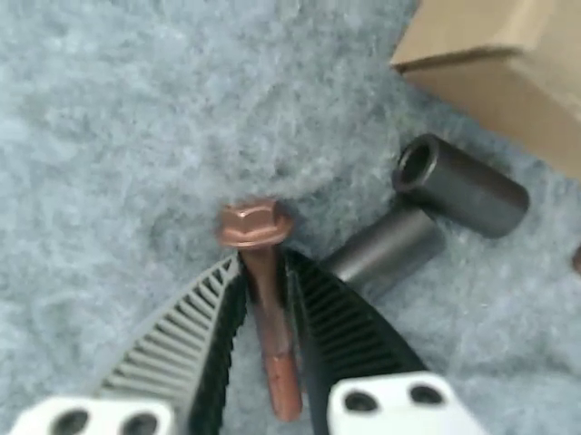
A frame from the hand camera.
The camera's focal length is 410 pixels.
Q1. How much distance separates the camera from the copper bolt located at (255, 226) (centimetres)? Round it.
A1. 10 cm

Q2. How much distance separates the camera from the spot at pixel (133, 128) (centimetres)? Round it.
A2. 10 cm

Q3. Estimate the true distance between the copper bolt located at (255, 226) and the spot at pixel (276, 353). (Unit: centimetres) Round it.
A3. 4 cm

Q4. Any idea how far the spot at pixel (355, 138) is from the spot at pixel (481, 344) (centimetres)? Round it.
A4. 8 cm

